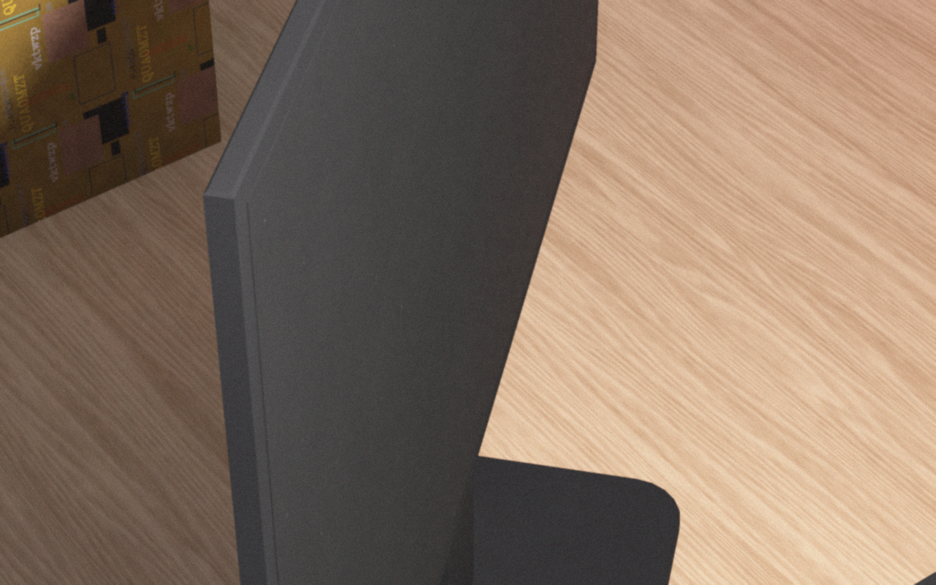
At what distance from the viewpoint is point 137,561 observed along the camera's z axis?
1.168 m

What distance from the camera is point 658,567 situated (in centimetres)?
115.0

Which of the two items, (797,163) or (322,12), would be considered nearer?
(322,12)

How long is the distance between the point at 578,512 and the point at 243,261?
58.9 centimetres

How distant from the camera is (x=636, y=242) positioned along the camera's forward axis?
135.2 cm

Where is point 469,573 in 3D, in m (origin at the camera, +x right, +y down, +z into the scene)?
(0.001, 0.132, 1.130)

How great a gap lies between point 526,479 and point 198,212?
0.952ft

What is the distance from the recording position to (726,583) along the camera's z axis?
115.5 centimetres

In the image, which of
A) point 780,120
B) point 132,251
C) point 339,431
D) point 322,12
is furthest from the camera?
point 780,120

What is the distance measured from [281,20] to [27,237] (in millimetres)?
252

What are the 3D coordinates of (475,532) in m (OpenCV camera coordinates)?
(0.004, 0.116, 1.168)

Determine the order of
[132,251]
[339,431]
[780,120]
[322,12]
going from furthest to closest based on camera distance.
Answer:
[780,120], [132,251], [339,431], [322,12]

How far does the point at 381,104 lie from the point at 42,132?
2.046ft

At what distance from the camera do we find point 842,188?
138.8cm

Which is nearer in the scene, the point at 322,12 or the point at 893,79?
the point at 322,12

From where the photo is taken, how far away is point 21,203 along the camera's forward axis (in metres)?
1.352

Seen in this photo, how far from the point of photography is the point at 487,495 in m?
1.187

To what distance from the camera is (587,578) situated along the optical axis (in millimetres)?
1145

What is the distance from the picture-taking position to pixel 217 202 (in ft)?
1.953

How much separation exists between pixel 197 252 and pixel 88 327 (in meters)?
0.083

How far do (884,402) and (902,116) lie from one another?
25.3 cm

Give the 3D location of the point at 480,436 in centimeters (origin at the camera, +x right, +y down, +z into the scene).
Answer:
(0.6, 6.2, 104.5)
